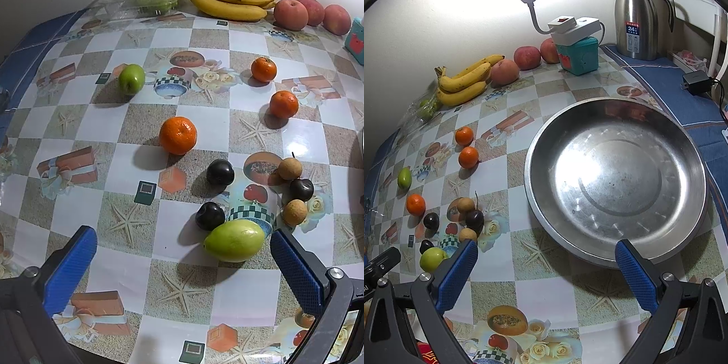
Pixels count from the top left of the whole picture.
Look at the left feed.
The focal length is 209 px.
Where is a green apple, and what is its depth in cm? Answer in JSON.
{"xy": [132, 78], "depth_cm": 24.5}
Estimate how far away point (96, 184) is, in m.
0.228
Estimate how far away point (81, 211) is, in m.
0.218
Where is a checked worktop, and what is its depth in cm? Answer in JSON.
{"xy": [124, 269], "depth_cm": 19.0}
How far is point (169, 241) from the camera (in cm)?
19.9
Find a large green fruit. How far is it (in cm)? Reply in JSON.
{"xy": [234, 241], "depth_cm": 16.3}
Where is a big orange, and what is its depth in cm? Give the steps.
Location: (178, 134)
Endpoints: (163, 149), (191, 122)
Size in the image = sqrt((191 - 163)**2 + (149 - 122)**2) = 39 px
Physical size ~ 4.0 cm
Distance from the camera = focal length * physical size / size in the image = 209 * 4.0 / 39 = 21.4 cm
